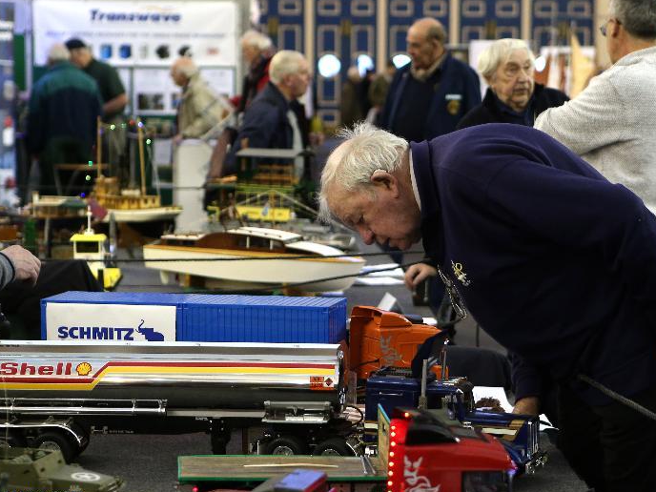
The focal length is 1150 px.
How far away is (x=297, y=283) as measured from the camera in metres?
5.15

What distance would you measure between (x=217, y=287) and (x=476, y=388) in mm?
2591

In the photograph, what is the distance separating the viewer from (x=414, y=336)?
3.08m

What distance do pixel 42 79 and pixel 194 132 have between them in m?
1.58

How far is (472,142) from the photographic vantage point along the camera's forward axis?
2508 mm

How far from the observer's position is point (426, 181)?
253 cm

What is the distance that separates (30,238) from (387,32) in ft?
55.8

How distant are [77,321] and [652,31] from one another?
81.1 inches

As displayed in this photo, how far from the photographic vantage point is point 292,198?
23.2ft

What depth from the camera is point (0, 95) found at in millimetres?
11137

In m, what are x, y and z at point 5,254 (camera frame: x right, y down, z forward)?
(-0.96, 0.02, 3.43)

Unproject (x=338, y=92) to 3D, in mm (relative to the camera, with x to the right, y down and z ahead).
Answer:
(201, -3078, 23220)

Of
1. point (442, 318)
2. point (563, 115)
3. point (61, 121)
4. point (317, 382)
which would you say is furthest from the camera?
point (61, 121)

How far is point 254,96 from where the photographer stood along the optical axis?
9140 mm

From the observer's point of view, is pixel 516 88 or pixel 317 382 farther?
pixel 516 88

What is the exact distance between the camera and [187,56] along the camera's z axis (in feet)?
37.6

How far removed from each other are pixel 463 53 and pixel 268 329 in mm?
16787

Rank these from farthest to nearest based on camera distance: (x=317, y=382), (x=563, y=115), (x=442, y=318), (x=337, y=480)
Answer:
(x=442, y=318)
(x=563, y=115)
(x=317, y=382)
(x=337, y=480)

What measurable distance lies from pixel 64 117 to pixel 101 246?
483 cm

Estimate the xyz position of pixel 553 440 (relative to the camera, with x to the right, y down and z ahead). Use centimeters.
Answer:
(60, 52, 309)

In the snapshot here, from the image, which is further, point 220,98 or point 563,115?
point 220,98

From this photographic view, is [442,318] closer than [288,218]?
Yes

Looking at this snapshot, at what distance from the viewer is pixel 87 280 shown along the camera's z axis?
4.16 meters
